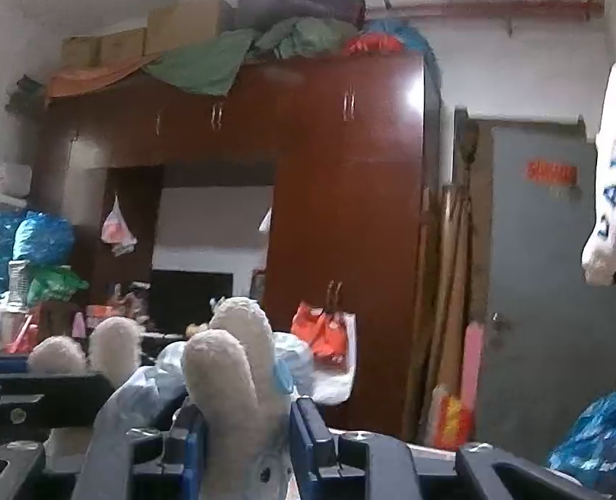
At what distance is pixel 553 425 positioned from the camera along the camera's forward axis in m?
2.40

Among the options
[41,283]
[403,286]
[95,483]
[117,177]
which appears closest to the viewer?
[95,483]

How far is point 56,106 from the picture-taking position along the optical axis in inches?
134.84

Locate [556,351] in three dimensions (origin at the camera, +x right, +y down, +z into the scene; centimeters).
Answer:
(124.7, 48.5, 246.3)

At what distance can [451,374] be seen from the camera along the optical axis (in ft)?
8.62

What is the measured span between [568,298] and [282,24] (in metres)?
2.10

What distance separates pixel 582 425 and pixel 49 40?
4345 mm

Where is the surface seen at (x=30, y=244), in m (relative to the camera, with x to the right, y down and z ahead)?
(-1.617, -0.050, 2.877)

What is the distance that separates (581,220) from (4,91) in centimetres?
386.0

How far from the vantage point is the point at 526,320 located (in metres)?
2.53

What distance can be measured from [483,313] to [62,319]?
2334mm

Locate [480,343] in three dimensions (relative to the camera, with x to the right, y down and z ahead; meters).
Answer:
(0.885, 0.464, 2.632)

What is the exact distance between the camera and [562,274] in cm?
250.3

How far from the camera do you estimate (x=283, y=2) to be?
9.673 feet

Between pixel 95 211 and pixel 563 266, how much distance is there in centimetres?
269.9

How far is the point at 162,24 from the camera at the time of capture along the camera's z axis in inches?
125.52

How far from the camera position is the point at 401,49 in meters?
2.62

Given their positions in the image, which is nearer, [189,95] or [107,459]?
[107,459]

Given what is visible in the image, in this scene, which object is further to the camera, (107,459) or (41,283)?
(41,283)

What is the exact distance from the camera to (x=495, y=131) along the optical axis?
2701 mm

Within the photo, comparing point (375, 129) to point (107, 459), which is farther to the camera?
point (375, 129)

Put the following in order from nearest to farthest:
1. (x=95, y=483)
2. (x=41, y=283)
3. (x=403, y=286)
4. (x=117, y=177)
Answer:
(x=95, y=483)
(x=403, y=286)
(x=41, y=283)
(x=117, y=177)

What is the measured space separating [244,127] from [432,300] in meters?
1.34
